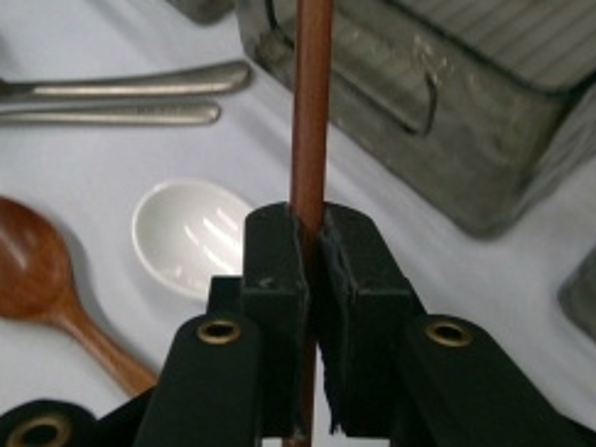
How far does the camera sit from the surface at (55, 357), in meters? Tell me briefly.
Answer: Roughly 0.187 metres from the viewpoint.
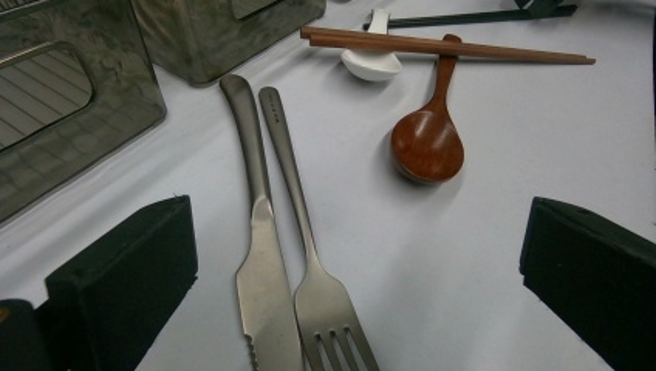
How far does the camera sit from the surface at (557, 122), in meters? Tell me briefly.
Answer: Roughly 0.232 metres from the viewpoint.
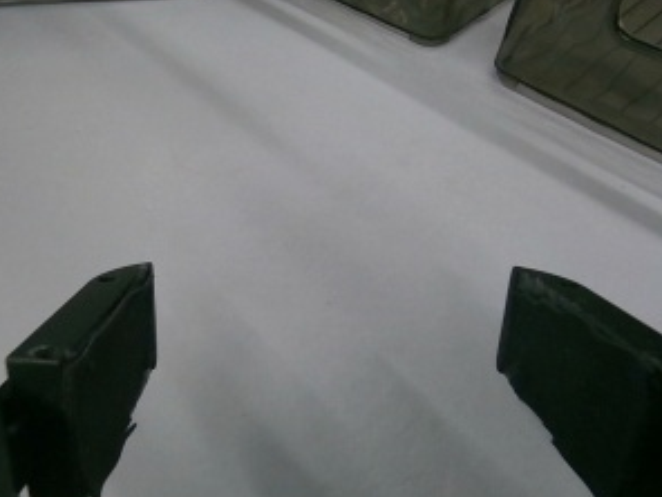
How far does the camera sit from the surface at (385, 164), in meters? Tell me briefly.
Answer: Roughly 0.175 metres from the viewpoint.
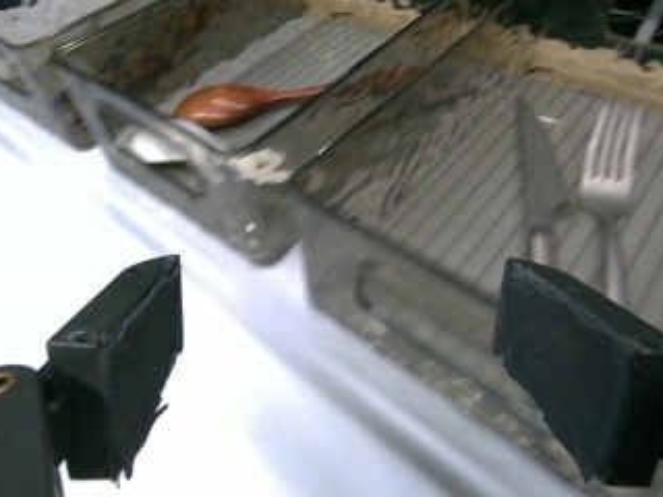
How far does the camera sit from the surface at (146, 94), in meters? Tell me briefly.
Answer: Roughly 0.306 metres from the viewpoint.
